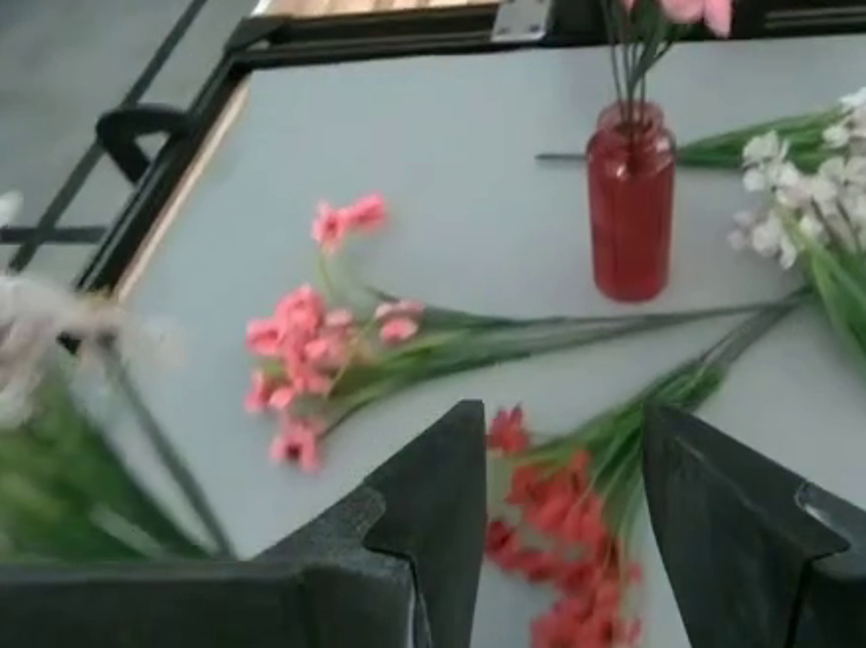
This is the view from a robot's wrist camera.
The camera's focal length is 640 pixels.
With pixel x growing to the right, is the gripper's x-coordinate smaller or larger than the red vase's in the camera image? smaller
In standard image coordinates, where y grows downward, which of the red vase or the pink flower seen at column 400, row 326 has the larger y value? the pink flower
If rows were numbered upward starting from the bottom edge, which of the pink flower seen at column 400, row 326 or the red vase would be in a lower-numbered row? the pink flower
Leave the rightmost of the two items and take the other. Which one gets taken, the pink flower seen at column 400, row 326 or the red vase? the pink flower
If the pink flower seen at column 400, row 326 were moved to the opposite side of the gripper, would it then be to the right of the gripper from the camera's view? yes
